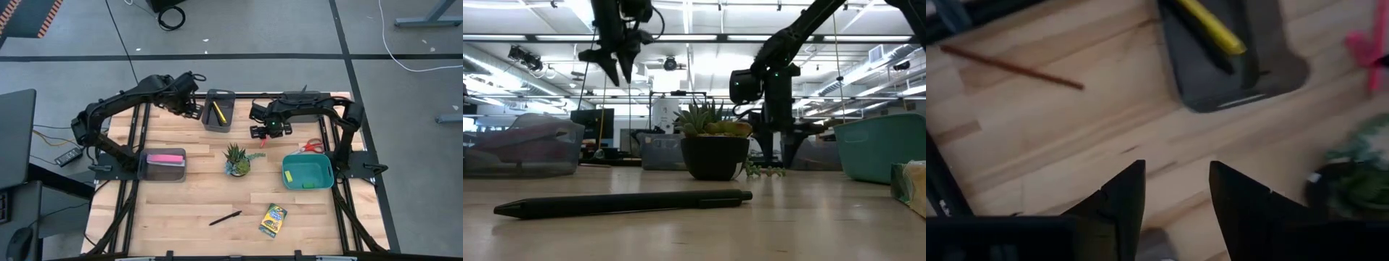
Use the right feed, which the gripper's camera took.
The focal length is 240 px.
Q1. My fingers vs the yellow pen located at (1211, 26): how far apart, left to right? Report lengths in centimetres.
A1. right: 5.3 centimetres

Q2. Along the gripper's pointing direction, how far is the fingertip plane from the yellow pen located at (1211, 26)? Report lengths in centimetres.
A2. 21.5 centimetres

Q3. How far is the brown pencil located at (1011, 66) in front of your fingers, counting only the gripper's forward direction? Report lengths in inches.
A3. 7.4 inches

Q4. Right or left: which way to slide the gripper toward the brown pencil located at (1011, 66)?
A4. left

